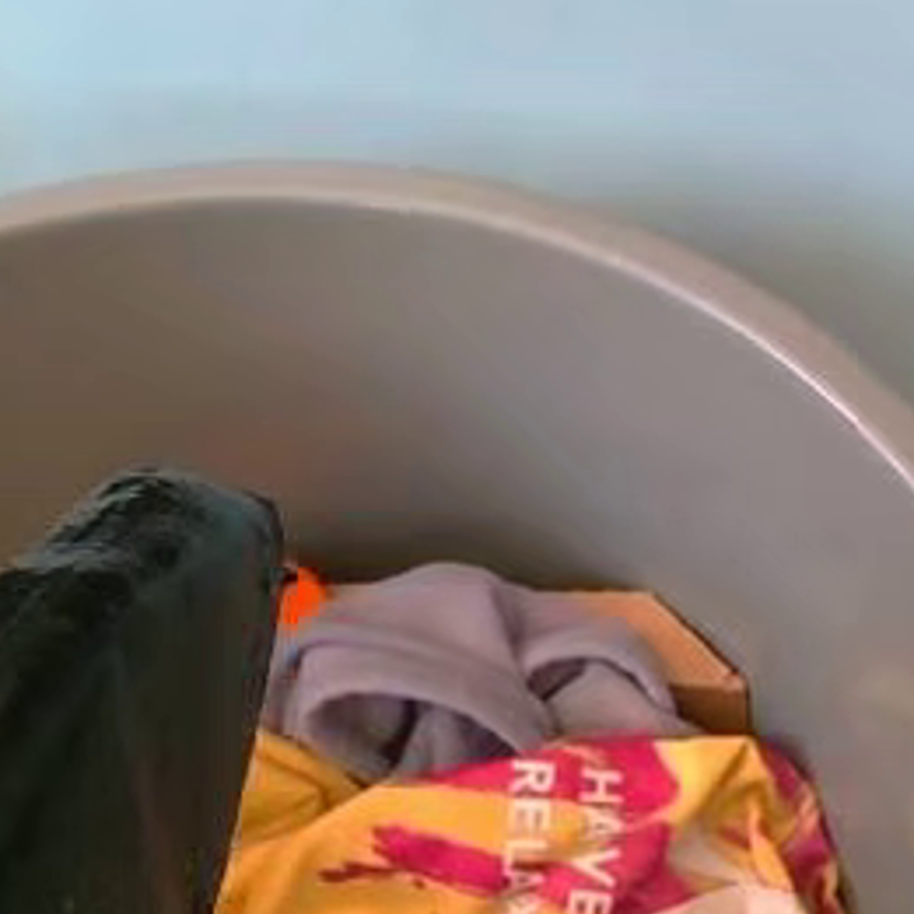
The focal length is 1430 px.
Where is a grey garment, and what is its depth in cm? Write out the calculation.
Pixel: (435, 667)
Opposite edges: (450, 566), (481, 759)
Size in the image = sqrt((481 - 450)^2 + (759 - 566)^2) = 195 px
Physical size ≈ 5.0 cm
Distance = focal length * physical size / size in the image = 1430 * 5.0 / 195 = 36.7 cm
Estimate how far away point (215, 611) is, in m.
0.090
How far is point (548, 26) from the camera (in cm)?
34.7
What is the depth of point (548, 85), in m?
0.356
